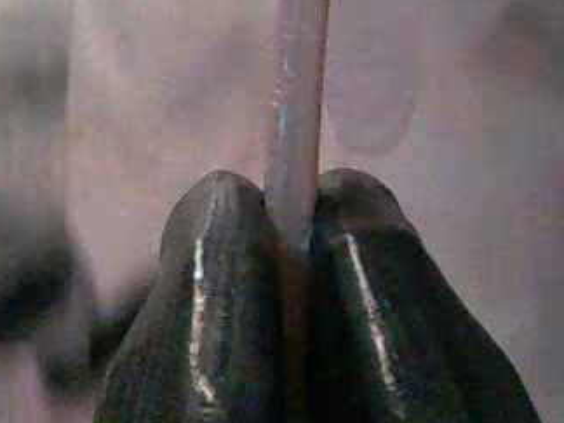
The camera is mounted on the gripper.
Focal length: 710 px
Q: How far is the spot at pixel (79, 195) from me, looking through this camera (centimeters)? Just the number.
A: 78.9
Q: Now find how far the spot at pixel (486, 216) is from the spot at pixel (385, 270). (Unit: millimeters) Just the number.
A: 651
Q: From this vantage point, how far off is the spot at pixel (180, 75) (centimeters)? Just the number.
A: 80.7
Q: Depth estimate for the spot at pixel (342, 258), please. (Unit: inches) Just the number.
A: 2.9
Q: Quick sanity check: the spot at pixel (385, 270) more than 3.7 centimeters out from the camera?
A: yep
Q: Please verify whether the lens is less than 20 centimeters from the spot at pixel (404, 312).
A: yep
